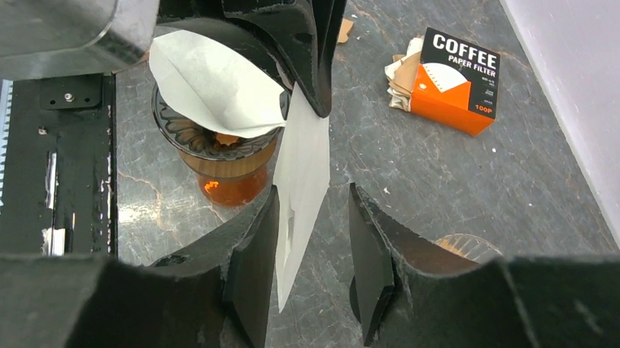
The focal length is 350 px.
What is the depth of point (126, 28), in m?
0.06
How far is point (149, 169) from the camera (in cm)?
45.2
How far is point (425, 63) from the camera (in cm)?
53.1
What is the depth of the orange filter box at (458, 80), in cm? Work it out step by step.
True span ≈ 13.8 cm
Edges: (442, 123), (472, 44)
Span in pixels = √((472 − 442)² + (123 − 44)²) = 85 px
Depth = focal length × true span ÷ span in pixels = 350 × 13.8 ÷ 85 = 56.8 cm
